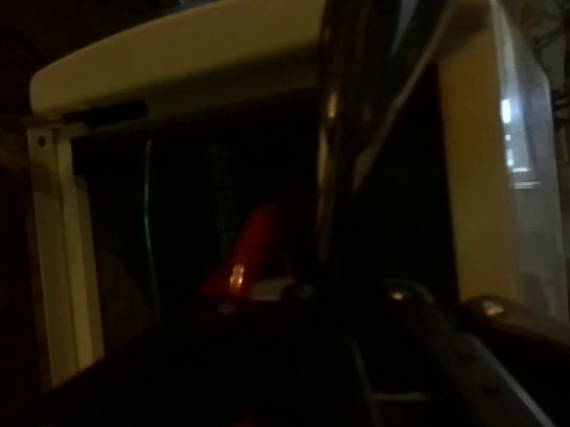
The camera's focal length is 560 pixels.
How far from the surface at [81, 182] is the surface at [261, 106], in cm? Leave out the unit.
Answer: 9.1
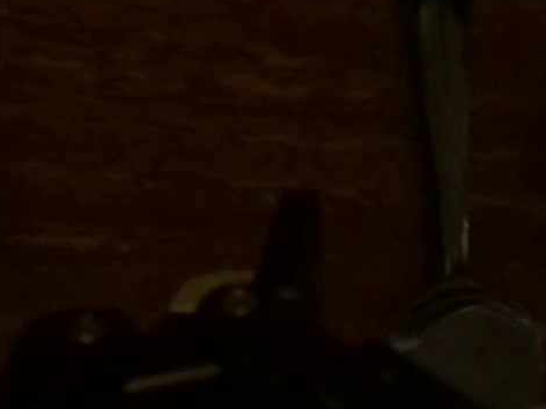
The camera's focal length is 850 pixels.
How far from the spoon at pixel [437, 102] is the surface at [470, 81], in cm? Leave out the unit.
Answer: 0.8
